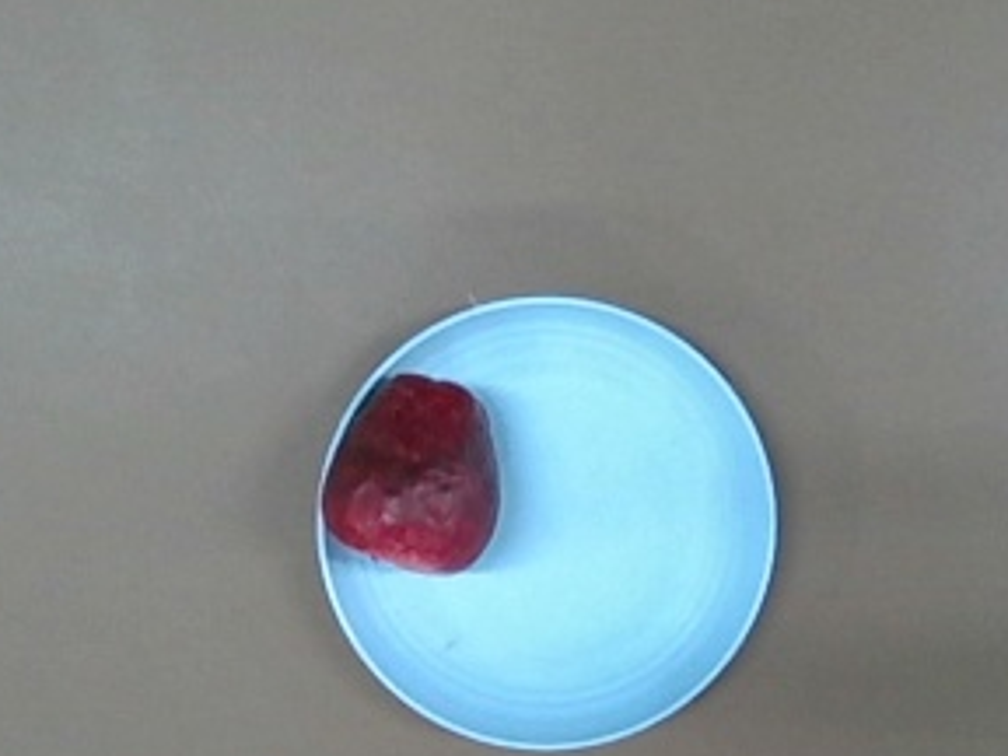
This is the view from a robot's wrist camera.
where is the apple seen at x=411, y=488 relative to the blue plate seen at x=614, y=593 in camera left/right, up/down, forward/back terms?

Left: 8.0 cm, then up: 4.4 cm, then back: 9.3 cm.

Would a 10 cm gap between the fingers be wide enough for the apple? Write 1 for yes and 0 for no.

1

